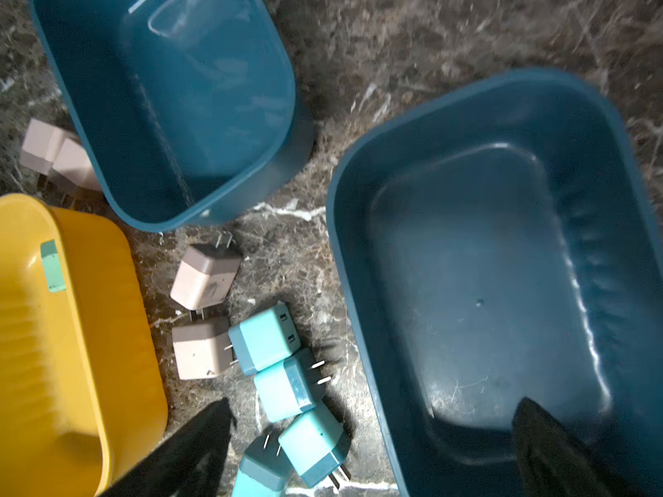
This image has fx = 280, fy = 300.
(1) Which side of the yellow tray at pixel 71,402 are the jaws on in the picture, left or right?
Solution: right
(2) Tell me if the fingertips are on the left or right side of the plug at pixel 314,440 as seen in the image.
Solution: right
